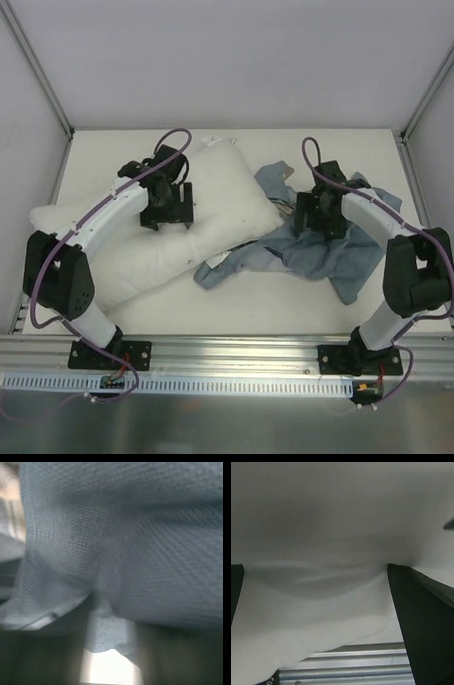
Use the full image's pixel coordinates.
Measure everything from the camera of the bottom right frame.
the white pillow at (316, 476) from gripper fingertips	0.061 m
